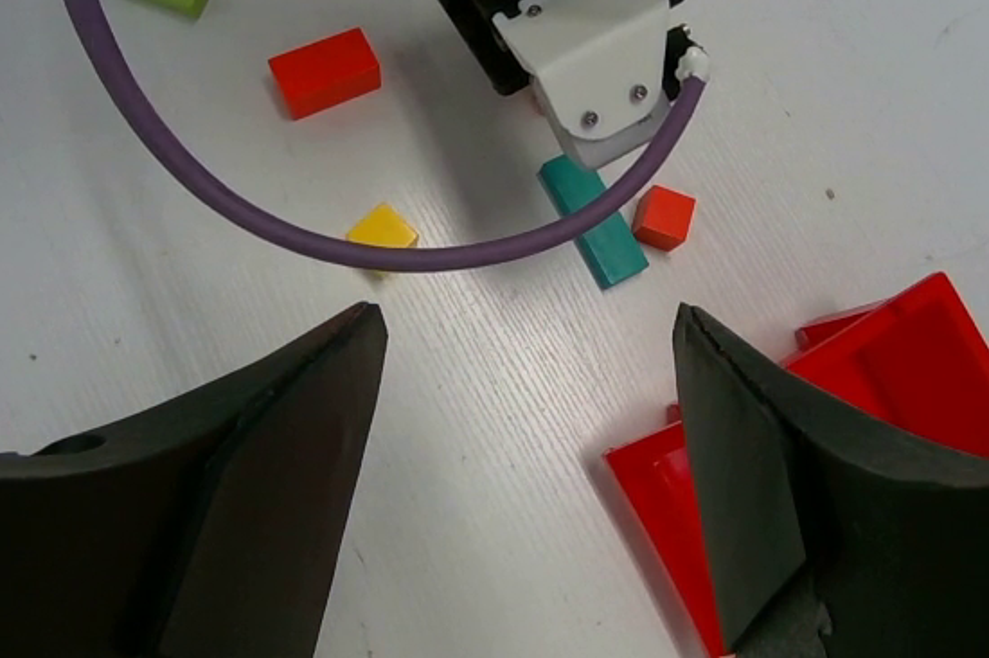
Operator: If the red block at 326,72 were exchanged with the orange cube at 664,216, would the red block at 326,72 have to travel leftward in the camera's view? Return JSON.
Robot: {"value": "no"}
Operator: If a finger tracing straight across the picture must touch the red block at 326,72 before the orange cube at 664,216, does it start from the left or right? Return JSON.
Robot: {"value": "left"}
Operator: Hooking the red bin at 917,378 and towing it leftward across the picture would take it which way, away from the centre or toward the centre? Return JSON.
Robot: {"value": "toward the centre"}
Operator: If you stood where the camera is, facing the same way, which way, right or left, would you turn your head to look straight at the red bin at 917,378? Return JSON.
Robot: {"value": "right"}
